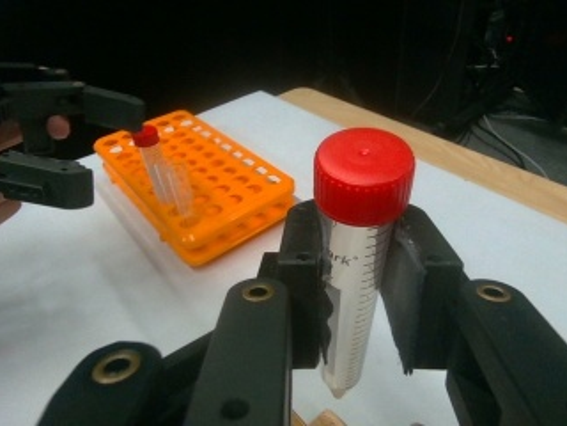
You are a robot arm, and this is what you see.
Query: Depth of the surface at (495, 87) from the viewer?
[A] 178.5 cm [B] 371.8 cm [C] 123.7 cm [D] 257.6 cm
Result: A
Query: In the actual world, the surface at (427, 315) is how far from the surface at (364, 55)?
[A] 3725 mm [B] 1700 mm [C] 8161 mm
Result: B
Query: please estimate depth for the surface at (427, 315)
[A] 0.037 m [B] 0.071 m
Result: B
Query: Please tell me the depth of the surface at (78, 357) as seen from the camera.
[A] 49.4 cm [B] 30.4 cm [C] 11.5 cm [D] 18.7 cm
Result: B
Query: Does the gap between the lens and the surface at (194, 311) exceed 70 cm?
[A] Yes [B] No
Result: B
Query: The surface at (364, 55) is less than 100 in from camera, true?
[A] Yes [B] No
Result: A
